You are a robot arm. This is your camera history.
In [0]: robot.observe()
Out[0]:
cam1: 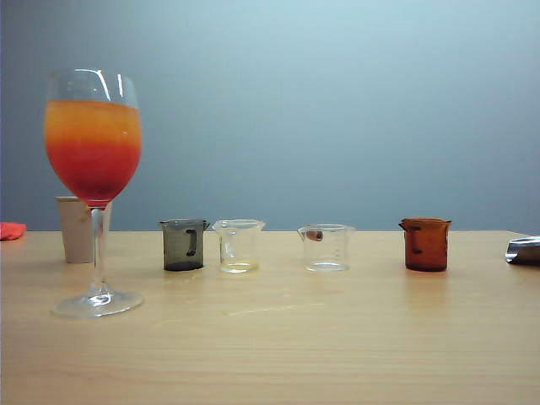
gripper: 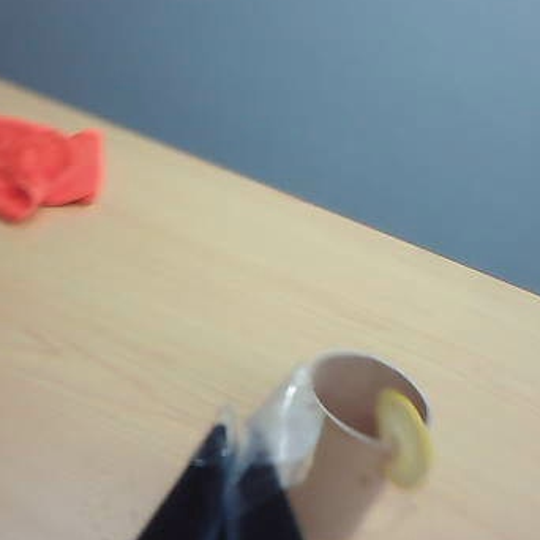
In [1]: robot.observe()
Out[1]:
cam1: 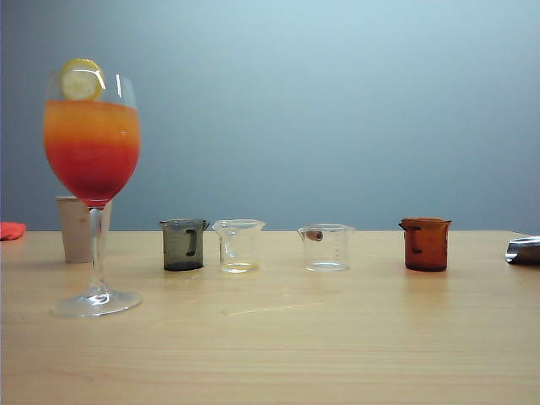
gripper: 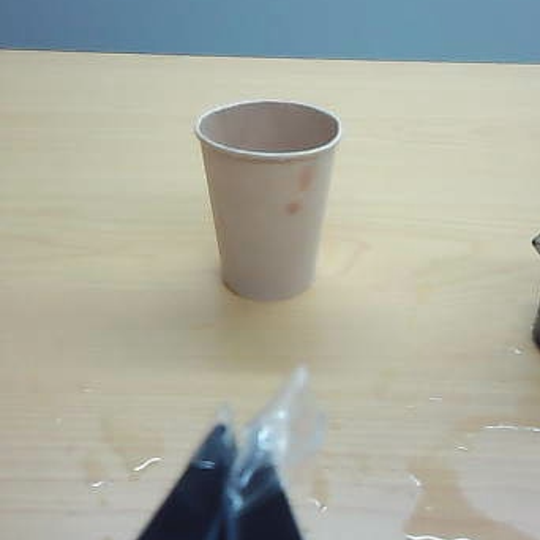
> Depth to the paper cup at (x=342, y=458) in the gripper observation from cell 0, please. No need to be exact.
40 cm
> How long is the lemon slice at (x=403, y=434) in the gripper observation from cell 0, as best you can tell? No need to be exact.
5 cm
